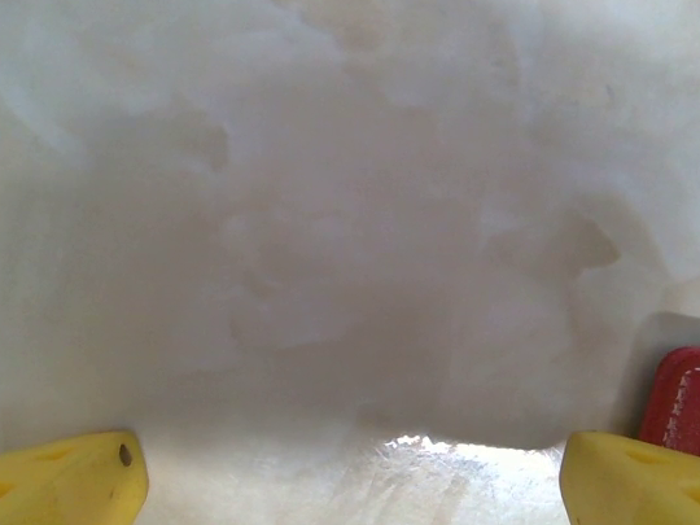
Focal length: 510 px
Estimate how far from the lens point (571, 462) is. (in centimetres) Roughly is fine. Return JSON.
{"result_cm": 9}
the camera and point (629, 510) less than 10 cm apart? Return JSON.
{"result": true}
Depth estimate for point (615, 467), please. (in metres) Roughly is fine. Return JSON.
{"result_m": 0.08}
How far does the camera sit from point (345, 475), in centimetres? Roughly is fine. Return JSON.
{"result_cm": 10}
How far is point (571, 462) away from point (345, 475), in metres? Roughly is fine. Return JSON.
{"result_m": 0.04}
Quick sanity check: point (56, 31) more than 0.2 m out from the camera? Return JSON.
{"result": false}
